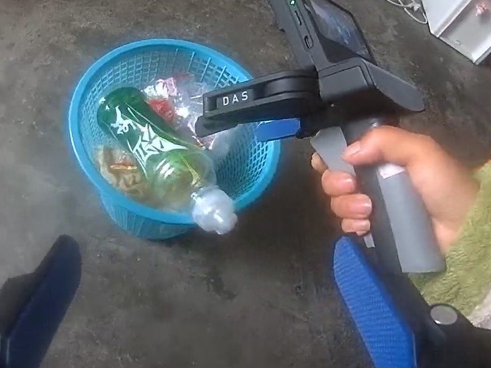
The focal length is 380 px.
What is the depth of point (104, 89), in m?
0.467
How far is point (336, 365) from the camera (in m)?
0.543
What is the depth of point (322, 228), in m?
0.665
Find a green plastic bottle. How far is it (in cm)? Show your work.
Position in the image: (177, 170)
Edges: (145, 179), (194, 143)
Size in the image = √((194 − 145)² + (179 − 143)²) = 61 px
Physical size ≈ 6.5 cm
Depth = focal length × physical size ÷ size in the image = 380 × 6.5 ÷ 61 = 40.5 cm
